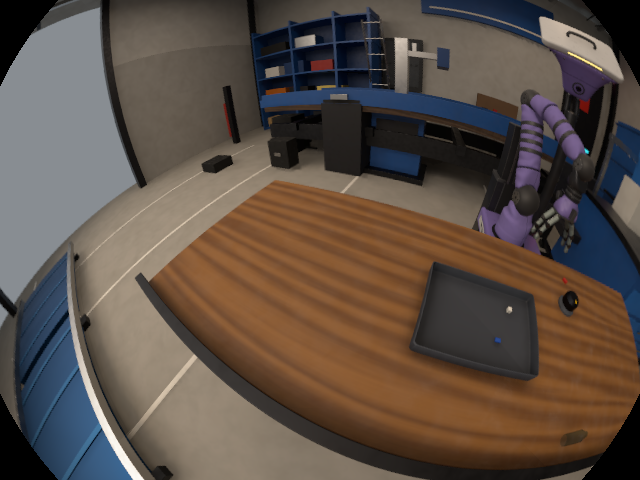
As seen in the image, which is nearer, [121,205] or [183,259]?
[183,259]

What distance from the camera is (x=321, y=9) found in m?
3.409

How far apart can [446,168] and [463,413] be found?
378.0 centimetres

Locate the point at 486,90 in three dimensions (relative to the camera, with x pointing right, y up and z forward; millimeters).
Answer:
(3929, 3528, 3060)

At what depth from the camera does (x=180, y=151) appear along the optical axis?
4.323 m

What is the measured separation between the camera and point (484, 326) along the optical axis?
0.306m

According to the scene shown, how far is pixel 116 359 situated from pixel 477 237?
2338mm

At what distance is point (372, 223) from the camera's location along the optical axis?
22.36 inches

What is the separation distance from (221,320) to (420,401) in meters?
0.382

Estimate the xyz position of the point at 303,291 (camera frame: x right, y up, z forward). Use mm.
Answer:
(-33, -103, 417)

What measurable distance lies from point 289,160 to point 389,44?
4135mm

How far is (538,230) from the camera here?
15.38 inches

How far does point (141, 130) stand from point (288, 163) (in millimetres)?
3800

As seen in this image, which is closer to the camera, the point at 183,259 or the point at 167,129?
the point at 183,259

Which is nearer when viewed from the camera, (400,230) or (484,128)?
(400,230)

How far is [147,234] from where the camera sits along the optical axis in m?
2.177

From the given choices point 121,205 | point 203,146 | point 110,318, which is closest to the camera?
point 110,318

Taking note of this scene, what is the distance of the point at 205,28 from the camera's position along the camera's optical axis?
3057mm

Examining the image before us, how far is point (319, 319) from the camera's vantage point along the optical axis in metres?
0.368

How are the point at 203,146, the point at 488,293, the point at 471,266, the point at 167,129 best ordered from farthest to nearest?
the point at 203,146
the point at 167,129
the point at 471,266
the point at 488,293

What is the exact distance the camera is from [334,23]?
2.992 meters

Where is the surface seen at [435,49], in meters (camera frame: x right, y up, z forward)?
(2.724, 4.493, 3.077)

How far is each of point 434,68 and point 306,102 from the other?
3.808 meters
